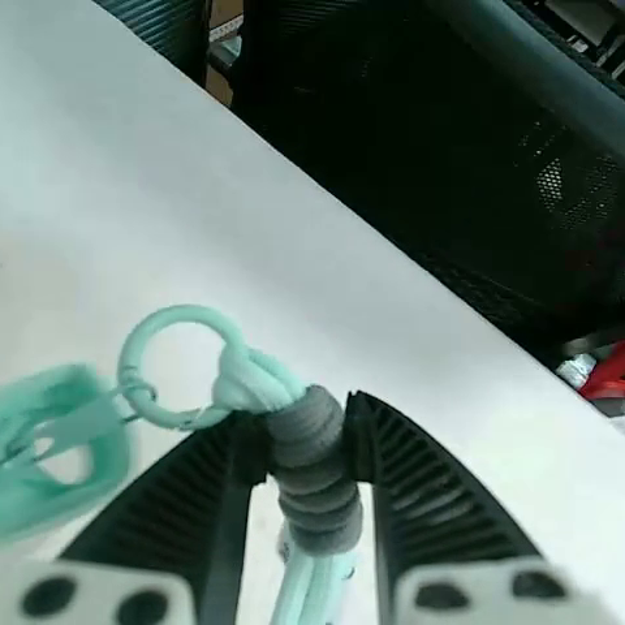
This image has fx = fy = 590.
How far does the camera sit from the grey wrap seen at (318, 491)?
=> 125 mm.
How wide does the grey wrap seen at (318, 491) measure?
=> 15 mm.
